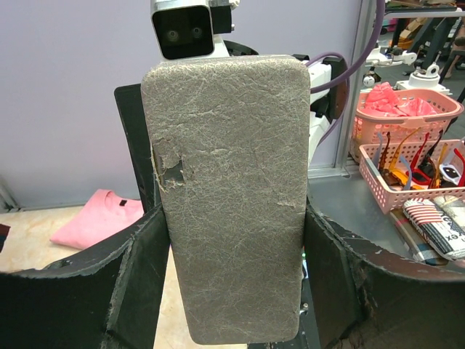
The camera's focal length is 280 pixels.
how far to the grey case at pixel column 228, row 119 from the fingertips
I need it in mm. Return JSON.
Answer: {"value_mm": 57}
